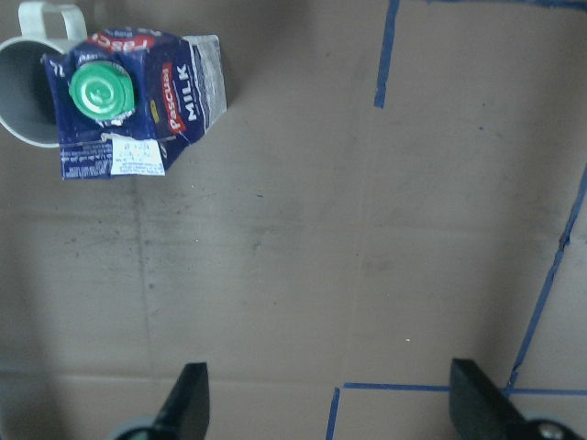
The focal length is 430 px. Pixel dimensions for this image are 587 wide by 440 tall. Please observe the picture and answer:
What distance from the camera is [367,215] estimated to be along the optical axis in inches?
18.76

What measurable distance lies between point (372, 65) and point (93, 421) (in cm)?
59.8

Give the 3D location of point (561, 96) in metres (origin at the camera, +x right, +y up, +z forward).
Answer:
(0.268, 0.125, 0.425)

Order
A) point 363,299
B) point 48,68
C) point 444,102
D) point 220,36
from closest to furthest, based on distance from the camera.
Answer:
point 48,68 < point 220,36 < point 444,102 < point 363,299

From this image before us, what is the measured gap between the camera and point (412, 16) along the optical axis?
1.288ft

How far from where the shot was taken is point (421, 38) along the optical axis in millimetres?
401

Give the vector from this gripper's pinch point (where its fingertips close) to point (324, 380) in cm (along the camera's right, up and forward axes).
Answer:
(2.8, -15.9, 41.7)

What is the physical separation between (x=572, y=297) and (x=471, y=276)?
0.136 meters

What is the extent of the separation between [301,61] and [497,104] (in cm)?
20.2

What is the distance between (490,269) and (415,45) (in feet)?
0.903

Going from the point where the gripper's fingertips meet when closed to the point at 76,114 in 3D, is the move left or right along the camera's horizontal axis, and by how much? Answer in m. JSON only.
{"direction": "left", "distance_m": 0.137}

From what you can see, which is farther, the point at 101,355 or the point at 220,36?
the point at 101,355

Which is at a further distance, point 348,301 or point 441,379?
point 441,379

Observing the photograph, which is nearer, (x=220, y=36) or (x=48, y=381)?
(x=220, y=36)

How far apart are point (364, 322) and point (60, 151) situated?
0.404 meters

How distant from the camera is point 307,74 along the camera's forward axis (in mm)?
413

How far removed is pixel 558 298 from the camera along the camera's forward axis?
52.6 cm

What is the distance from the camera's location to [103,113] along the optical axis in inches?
9.35

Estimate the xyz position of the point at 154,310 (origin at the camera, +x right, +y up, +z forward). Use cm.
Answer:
(-17.3, -11.0, 52.5)

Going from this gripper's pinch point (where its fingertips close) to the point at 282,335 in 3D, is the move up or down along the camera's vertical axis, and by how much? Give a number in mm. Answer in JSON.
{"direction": "down", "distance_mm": 89}

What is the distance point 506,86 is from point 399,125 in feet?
0.360

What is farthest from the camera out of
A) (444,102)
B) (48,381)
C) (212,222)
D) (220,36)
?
(48,381)

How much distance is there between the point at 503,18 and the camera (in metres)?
0.394

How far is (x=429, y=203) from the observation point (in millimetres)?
471

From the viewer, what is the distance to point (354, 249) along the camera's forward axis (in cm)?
49.4

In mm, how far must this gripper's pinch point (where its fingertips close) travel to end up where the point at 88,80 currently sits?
196

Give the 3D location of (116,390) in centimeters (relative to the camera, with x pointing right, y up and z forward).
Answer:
(-24.4, -23.0, 57.9)
